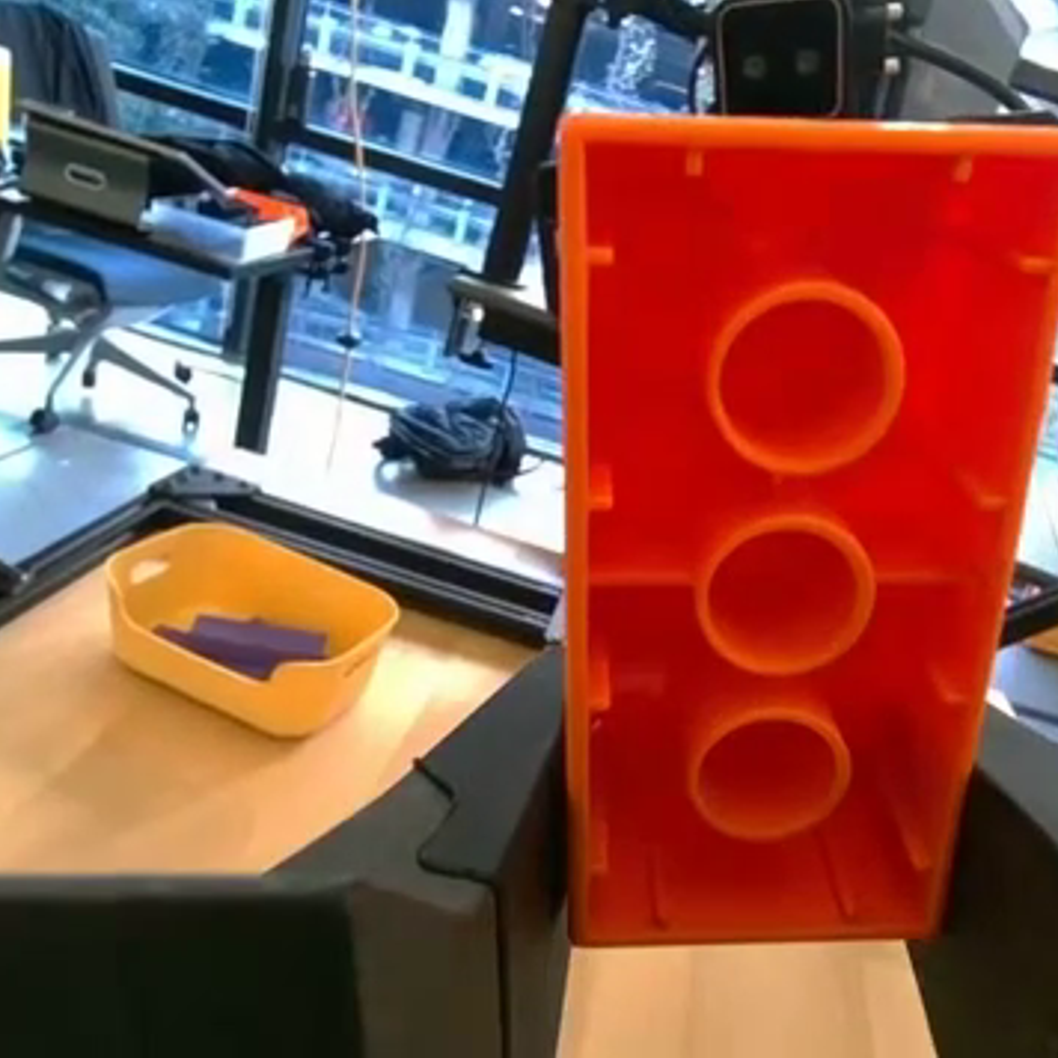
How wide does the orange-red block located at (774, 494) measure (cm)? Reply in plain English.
The physical width of the orange-red block located at (774, 494) comes out to 3.5 cm.
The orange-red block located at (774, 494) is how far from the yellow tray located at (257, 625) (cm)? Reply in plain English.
Going straight from the yellow tray located at (257, 625) to the orange-red block located at (774, 494) covers 57.2 cm.
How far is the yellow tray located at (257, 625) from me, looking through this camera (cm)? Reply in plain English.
Measured from the camera, the yellow tray located at (257, 625) is 58.6 cm away.
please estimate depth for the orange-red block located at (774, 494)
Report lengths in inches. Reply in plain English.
Relative to the camera, the orange-red block located at (774, 494) sits at a depth of 2.9 in.
